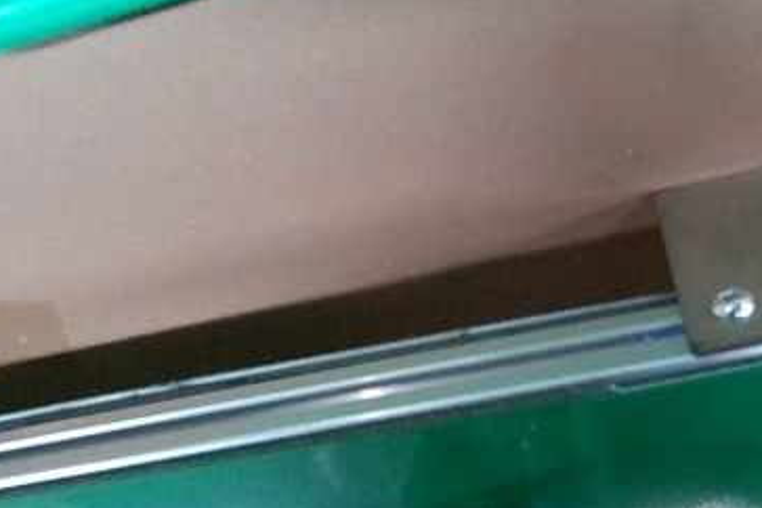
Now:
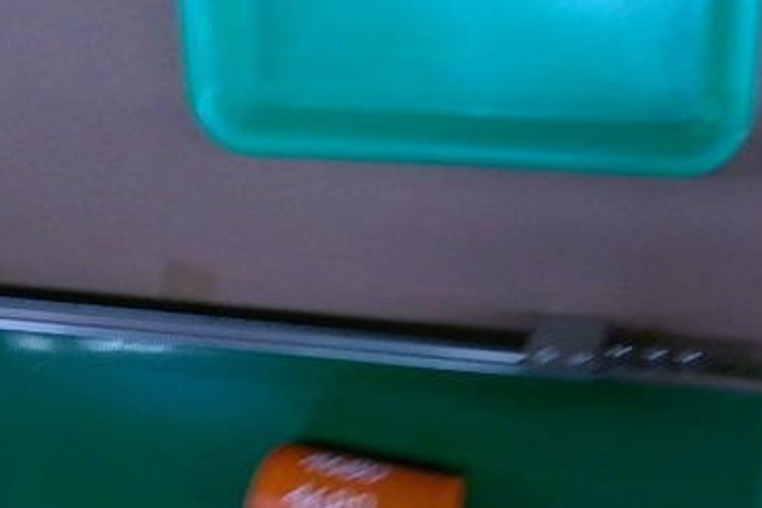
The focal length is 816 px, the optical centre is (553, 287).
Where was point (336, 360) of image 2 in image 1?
[288, 445]
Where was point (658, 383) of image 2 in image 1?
out of view
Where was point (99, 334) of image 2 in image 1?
out of view
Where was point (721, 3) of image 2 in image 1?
out of view
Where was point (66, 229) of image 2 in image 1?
out of view
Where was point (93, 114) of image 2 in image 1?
out of view
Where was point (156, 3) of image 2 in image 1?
out of view
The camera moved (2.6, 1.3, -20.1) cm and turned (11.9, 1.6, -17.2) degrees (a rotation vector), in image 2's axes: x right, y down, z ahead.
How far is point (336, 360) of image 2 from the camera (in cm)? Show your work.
Same point in image 1: (288, 445)
Lens distortion: small
Corrected for the turn = (288, 445) rotated by (-11.9, -1.6, 17.2) degrees = (184, 533)
Shift in y = 533 - 360 = 173 px
Pixels from centre = 533 - 287 = 246 px
Depth = (focal length * move down - pixels from centre * move ahead) / shift = (816 * 1.3 - 246 * (-20.1)) / 173 = (1060.8 - (-4944.6)) / 173 = 6005.4 / 173 = 34.7 cm
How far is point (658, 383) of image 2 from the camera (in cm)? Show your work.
Same point in image 1: out of view, so can't triangulate
Depth ~ 33.3 cm
